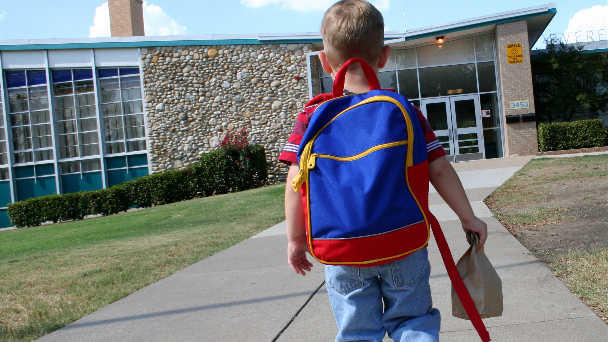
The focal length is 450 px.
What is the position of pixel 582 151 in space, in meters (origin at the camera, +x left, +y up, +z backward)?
(-8.49, 0.60, -13.83)

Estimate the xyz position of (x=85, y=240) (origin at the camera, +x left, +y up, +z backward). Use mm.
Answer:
(3669, -1160, -7617)

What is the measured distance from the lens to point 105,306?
11.4 feet

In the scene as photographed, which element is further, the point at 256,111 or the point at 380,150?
the point at 256,111

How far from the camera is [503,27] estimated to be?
14.9 m

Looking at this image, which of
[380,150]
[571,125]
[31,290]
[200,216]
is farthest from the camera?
[571,125]

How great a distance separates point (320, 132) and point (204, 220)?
23.1 feet

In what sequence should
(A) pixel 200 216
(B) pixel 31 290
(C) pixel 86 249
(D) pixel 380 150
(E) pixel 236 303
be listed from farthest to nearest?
1. (A) pixel 200 216
2. (C) pixel 86 249
3. (B) pixel 31 290
4. (E) pixel 236 303
5. (D) pixel 380 150

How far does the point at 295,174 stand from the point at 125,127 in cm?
1603

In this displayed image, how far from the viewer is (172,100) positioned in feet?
52.4

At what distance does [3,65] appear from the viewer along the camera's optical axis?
16125mm

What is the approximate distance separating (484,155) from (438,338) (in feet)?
50.9

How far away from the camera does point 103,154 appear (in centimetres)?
1612

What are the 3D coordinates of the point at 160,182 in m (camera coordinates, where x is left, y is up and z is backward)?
(4.35, -0.34, -13.75)

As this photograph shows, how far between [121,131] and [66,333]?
572 inches

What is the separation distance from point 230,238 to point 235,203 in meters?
4.36

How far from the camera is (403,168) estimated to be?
4.93 ft

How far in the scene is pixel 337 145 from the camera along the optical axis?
1531mm

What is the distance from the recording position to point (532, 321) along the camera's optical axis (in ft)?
8.11

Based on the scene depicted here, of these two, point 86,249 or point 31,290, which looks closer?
point 31,290

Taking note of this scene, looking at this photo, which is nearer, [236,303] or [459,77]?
[236,303]

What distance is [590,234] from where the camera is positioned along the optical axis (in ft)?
13.3

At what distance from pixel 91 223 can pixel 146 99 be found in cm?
648
